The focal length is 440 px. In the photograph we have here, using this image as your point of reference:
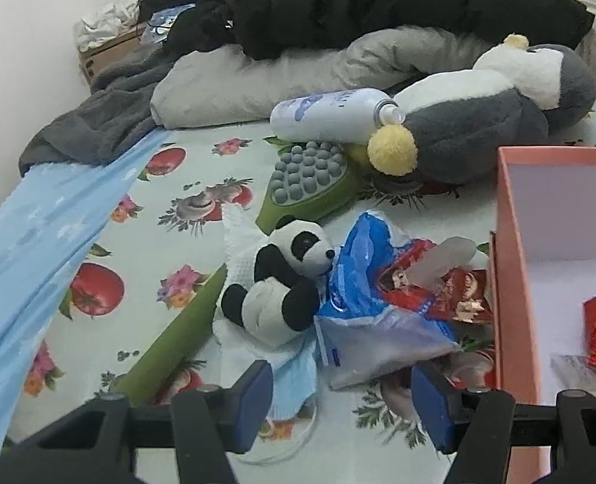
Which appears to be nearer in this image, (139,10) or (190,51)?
(190,51)

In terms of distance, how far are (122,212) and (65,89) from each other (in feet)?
4.633

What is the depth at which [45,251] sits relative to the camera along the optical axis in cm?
56.7

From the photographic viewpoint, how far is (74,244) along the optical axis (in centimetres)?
54.9

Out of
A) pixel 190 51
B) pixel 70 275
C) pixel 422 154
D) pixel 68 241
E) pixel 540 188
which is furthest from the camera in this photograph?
pixel 190 51

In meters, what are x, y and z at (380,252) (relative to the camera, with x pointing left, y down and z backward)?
(-0.068, 0.009, -0.359)

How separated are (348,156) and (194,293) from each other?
220 millimetres

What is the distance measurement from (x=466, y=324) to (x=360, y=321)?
104 millimetres

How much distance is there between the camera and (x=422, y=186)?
0.468 metres

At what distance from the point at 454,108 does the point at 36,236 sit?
0.627 meters

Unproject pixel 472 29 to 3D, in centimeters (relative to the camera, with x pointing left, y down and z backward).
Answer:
(-23.4, -30.2, -52.2)

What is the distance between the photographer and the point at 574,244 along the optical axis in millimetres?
323

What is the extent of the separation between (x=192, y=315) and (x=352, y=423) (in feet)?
0.568

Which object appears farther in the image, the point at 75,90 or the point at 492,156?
the point at 75,90

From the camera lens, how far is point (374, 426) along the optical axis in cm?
28.9

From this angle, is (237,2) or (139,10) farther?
(139,10)

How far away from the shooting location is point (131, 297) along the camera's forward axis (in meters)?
0.451

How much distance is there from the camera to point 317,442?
0.956ft

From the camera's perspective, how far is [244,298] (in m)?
0.358

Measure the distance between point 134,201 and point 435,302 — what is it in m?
0.423

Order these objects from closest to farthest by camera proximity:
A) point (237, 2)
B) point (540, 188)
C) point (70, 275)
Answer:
1. point (540, 188)
2. point (70, 275)
3. point (237, 2)

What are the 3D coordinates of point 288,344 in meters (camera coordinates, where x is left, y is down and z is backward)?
(0.009, 0.082, -0.344)

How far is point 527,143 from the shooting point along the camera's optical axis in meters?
0.394
